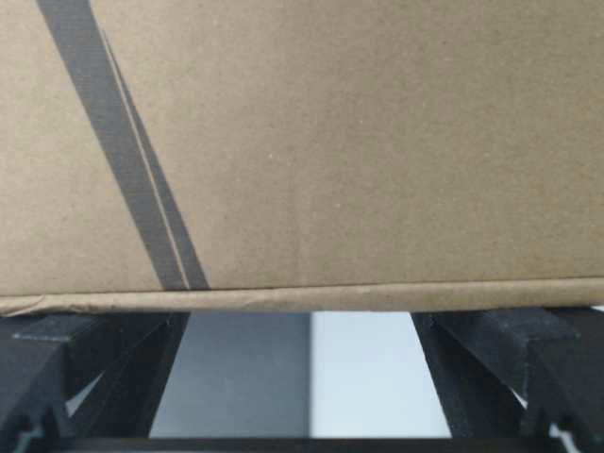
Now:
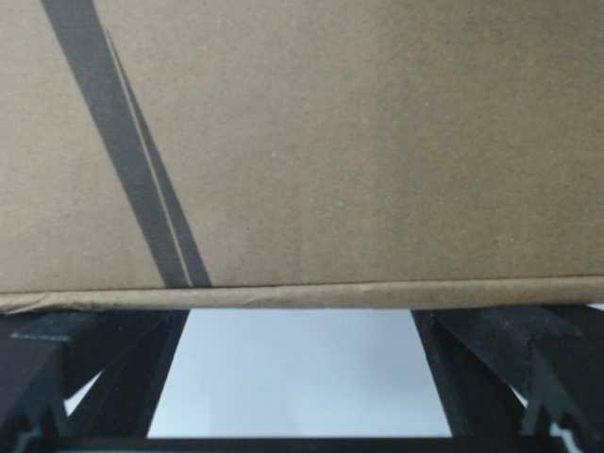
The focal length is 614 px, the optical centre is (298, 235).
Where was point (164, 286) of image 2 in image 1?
moved
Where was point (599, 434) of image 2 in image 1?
on the gripper
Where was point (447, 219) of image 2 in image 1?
moved
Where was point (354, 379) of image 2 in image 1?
hidden
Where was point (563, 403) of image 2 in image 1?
on the gripper
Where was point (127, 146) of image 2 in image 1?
moved
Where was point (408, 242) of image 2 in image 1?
moved
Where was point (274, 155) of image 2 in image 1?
moved
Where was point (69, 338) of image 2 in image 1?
on the gripper
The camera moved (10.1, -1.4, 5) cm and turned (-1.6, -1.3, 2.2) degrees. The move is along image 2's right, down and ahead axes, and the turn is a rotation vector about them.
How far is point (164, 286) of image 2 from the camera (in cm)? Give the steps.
In image 1: it moved, so can't triangulate
Depth ≈ 9.6 cm
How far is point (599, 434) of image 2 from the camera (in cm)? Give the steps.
In image 1: it moves with the camera, so can't triangulate
Depth ≈ 7.5 cm
